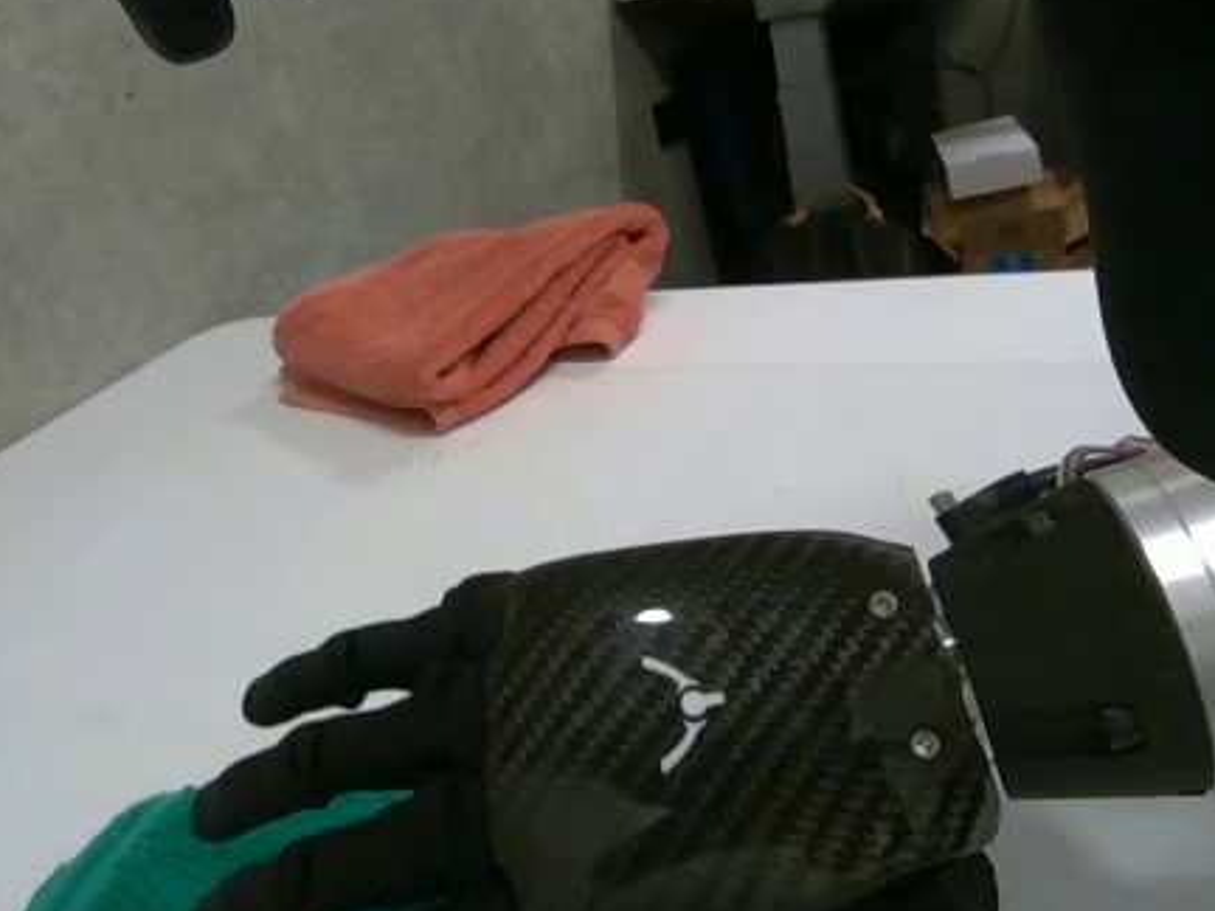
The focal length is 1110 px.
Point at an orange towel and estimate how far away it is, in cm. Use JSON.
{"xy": [479, 310], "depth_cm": 66.1}
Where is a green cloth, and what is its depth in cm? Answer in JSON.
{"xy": [125, 901], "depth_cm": 30.7}
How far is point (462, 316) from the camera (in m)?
0.66
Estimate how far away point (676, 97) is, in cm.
197.0
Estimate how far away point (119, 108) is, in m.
0.91
